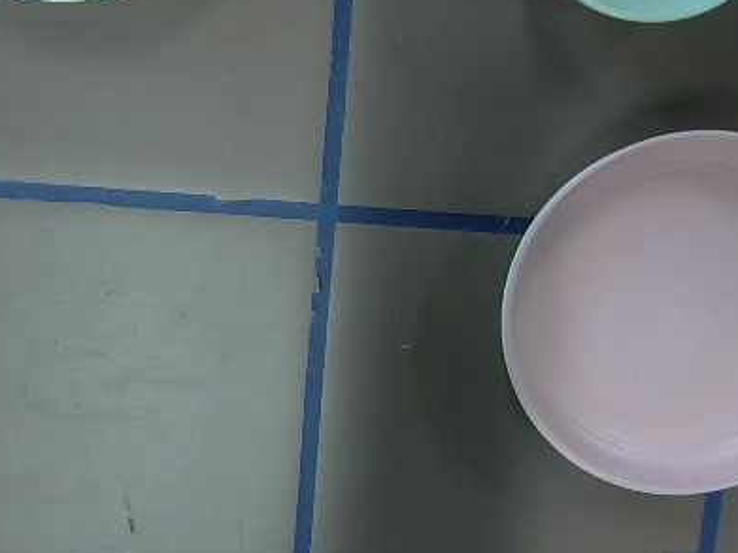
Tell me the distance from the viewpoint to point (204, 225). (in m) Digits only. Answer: 0.491
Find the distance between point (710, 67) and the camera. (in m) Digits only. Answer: 0.494
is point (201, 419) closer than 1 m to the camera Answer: Yes
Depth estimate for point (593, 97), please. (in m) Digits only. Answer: 0.493
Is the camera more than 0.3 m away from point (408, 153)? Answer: Yes
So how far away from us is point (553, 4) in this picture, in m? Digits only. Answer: 0.484
